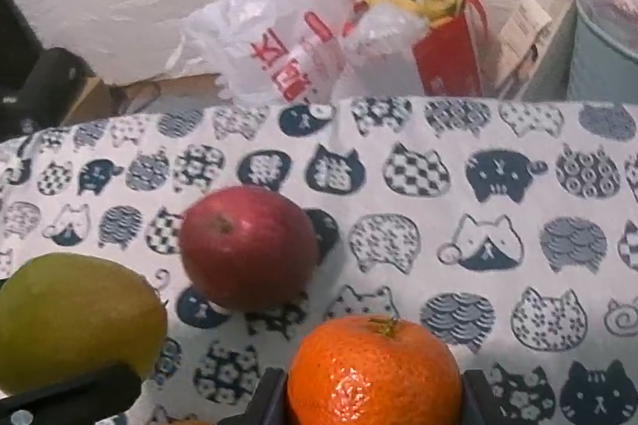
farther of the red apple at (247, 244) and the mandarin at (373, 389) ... red apple
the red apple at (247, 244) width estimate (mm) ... 70
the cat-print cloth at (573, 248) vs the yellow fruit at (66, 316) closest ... yellow fruit
